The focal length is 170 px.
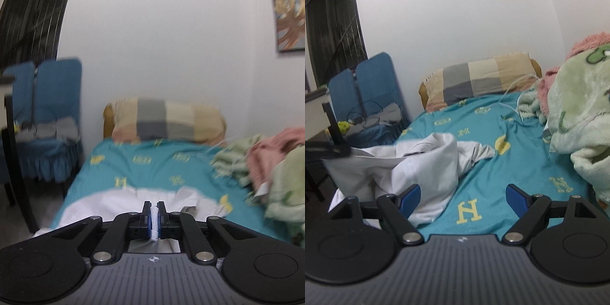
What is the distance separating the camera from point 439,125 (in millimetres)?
772

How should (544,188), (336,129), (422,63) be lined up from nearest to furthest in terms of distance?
(544,188)
(336,129)
(422,63)

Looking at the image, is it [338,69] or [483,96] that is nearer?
[483,96]

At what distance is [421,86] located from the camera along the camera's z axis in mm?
1198

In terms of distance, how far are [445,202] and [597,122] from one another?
0.891 ft

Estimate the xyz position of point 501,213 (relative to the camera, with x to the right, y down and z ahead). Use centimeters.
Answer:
(6.6, 9.3, 24.7)

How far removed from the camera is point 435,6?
97.7cm

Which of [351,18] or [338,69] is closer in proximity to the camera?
[351,18]

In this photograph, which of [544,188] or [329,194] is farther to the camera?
[329,194]

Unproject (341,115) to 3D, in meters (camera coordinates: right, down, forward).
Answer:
(-1.084, -0.336, 1.334)

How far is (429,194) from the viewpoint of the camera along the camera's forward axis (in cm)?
29.2

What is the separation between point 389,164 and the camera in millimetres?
290

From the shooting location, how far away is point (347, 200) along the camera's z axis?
7.9cm

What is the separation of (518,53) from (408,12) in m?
0.93

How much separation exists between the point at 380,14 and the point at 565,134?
63.92 inches

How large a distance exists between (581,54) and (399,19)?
139.1 centimetres

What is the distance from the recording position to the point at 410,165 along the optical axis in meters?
0.29

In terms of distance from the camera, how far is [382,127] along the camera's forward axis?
3.446ft

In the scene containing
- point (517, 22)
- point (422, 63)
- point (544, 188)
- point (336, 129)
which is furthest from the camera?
point (422, 63)

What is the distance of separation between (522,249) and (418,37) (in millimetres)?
1443

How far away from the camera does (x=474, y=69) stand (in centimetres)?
102.4

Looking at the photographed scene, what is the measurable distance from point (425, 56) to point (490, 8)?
2.051 feet

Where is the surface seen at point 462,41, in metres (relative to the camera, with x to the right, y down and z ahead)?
(0.030, -0.811, 1.090)
